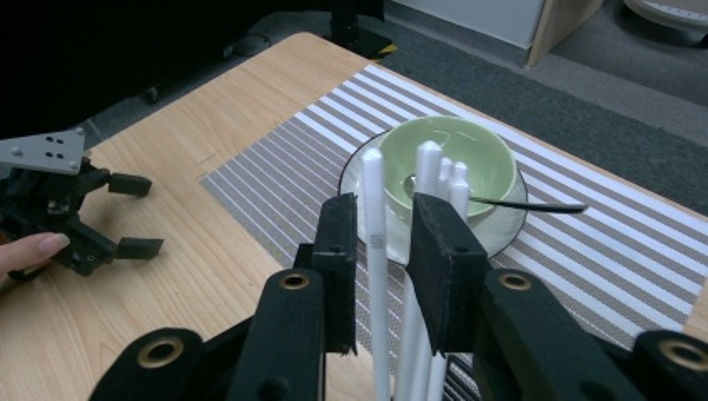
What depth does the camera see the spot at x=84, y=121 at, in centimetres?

134.5 centimetres

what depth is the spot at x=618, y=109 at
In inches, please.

49.2 inches

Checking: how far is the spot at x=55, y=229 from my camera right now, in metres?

0.312 metres

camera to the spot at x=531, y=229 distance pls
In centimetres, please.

34.8 centimetres

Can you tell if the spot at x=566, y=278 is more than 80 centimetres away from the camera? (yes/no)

no

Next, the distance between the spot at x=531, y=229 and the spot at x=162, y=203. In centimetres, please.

40.0 centimetres

